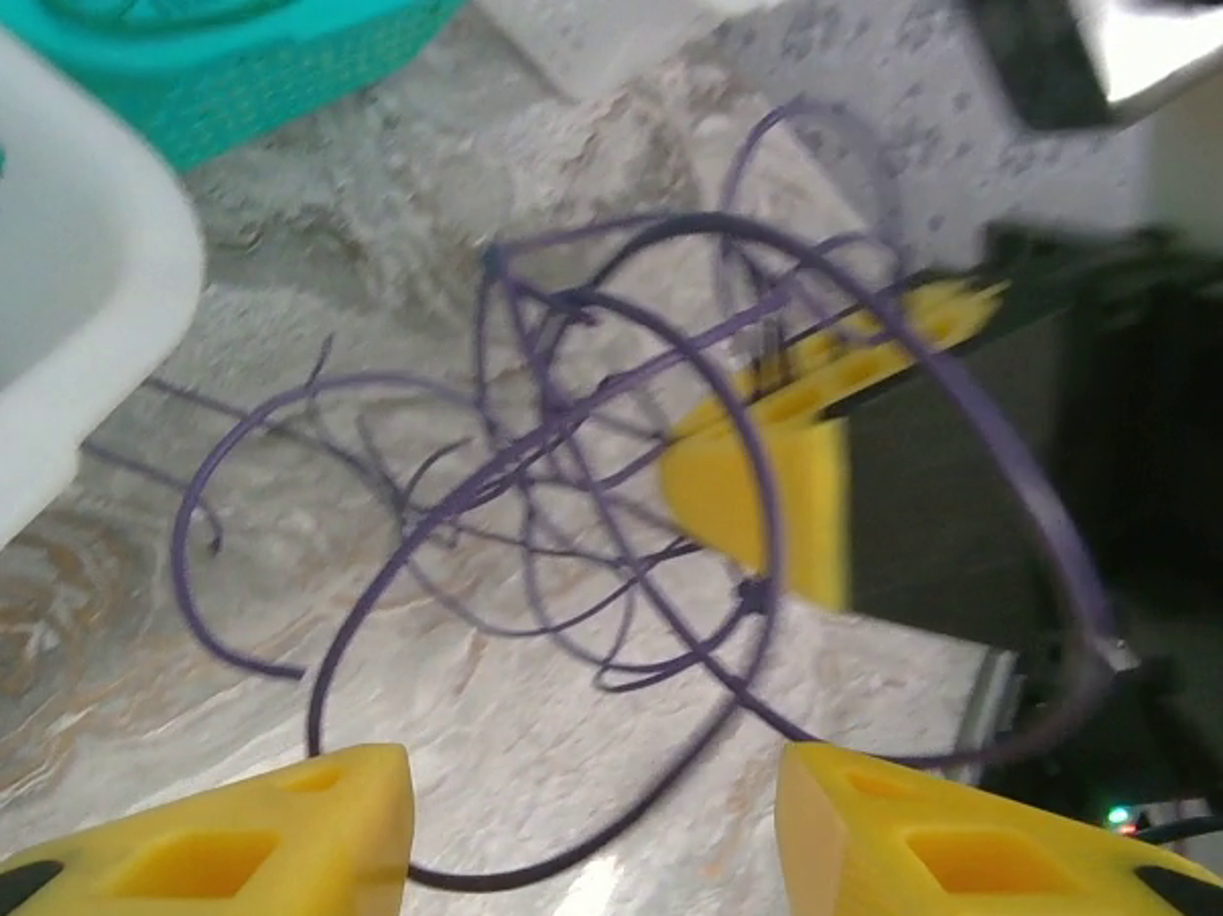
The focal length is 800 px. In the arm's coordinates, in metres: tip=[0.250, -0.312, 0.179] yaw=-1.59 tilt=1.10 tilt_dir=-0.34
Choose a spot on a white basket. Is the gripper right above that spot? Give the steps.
White basket: pixel (59, 254)
Going straight down, the gripper lands at: (277, 896)
Error right in the picture ≈ -0.086 m
Error up in the picture ≈ 0.106 m
Picture right, in the arm's axes = (cos(yaw), sin(yaw)) = (cos(-1.59), sin(-1.59)) = (-0.019, -1.000)
Picture up, in the arm's axes = (-sin(yaw), cos(yaw)) = (1.000, -0.019)
Move = error right × picture right + error up × picture up = -0.086 × (-0.019, -1.000) + 0.106 × (1.000, -0.019) = (0.108, 0.084) m
New position = tip + move = (0.250, -0.312) + (0.108, 0.084) = (0.358, -0.228) m
Length of the move = √(0.108² + 0.084²) = 0.137 m
Lined up (within 0.02 m)? 0.137 ≥ 0.02, so no
